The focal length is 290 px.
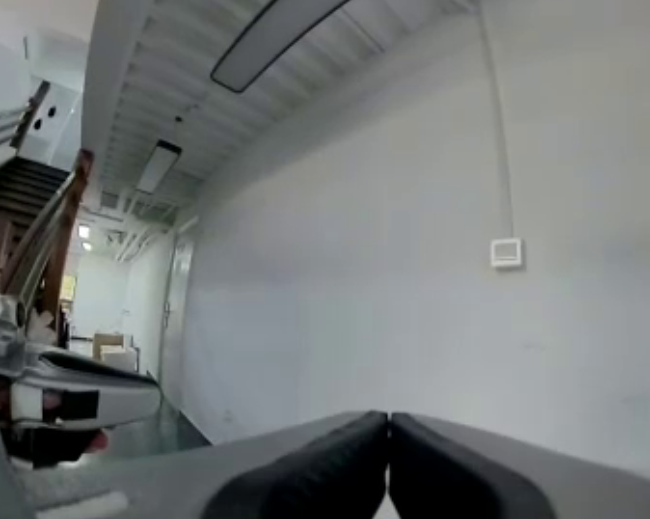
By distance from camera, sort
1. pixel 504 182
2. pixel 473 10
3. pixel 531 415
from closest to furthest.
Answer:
pixel 531 415, pixel 504 182, pixel 473 10

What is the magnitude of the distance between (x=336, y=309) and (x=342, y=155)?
0.797 m

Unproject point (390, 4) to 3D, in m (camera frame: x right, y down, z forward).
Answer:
(0.268, -1.299, 1.193)

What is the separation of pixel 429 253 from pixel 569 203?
1.596 feet

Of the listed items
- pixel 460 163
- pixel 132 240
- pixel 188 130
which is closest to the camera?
pixel 460 163

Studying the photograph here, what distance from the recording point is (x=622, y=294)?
49.3 centimetres

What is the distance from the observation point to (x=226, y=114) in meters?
2.287

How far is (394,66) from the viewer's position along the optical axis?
1.356 meters

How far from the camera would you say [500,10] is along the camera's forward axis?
36.44 inches

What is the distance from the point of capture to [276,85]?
1.908 meters

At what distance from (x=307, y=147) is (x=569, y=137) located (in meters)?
1.432

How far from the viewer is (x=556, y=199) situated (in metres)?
0.668

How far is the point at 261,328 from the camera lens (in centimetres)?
172.8

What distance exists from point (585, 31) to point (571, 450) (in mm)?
1392

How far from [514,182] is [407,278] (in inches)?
19.51

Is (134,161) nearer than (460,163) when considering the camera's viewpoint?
No

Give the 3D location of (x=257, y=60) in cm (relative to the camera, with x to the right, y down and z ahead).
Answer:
(-35.1, -93.6, 126.3)

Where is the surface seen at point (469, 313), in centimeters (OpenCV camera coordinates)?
(44.3, 16.8, 81.2)

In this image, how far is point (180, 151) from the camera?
2.295 meters

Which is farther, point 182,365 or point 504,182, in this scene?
point 182,365

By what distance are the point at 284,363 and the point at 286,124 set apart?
1.661 metres

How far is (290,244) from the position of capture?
166.1 centimetres
